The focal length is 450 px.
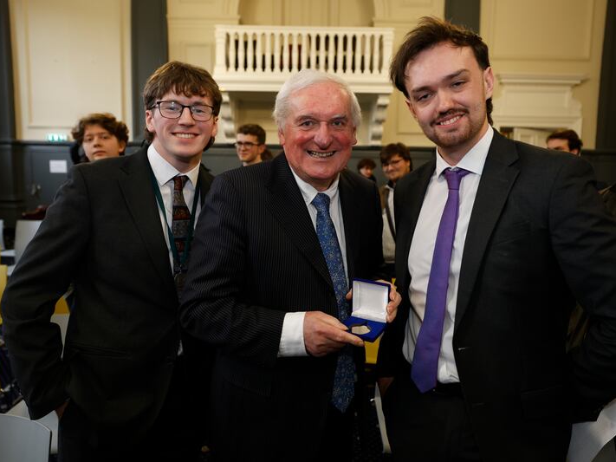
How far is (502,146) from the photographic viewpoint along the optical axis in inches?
50.6

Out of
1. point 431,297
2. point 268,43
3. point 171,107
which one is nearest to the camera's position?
point 431,297

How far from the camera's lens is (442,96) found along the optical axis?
1294 mm

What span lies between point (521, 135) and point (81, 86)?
7.49m

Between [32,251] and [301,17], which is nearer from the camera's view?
[32,251]

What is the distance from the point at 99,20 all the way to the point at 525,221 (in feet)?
27.2

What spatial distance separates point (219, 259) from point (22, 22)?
838 centimetres

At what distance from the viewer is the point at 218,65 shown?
6.94 m

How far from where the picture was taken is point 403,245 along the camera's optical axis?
146cm

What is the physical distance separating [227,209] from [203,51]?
7.14 metres

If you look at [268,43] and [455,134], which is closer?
[455,134]

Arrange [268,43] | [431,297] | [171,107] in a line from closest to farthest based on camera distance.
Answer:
1. [431,297]
2. [171,107]
3. [268,43]

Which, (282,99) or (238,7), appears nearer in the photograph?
(282,99)

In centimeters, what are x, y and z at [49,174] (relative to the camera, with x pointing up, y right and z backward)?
(94, -433, -755)

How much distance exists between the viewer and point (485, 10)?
7.45 m

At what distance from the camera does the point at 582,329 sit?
1.52 m

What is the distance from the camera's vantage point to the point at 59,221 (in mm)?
1358

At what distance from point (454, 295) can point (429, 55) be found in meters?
0.70

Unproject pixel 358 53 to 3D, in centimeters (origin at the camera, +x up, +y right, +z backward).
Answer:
(270, 77, -681)

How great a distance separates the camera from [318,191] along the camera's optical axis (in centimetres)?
146

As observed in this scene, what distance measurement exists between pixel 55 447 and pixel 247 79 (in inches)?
237

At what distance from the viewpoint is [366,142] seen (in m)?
7.88

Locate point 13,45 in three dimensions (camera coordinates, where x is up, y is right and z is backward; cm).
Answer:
(305, -485, -742)
